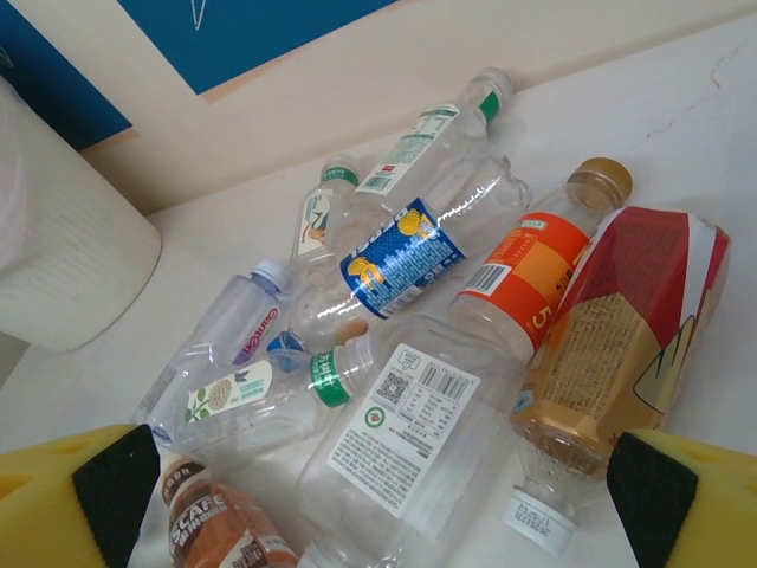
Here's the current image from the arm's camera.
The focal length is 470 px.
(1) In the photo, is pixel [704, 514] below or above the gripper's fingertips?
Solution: below
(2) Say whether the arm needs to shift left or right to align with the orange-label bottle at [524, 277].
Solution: right
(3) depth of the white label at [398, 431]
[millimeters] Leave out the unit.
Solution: 261
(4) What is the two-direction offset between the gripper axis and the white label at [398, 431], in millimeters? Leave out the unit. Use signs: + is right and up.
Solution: (10, -119)
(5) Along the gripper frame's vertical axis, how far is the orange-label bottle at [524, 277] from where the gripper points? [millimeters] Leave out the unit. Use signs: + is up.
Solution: -45
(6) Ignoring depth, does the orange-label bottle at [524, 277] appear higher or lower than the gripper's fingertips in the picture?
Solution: higher
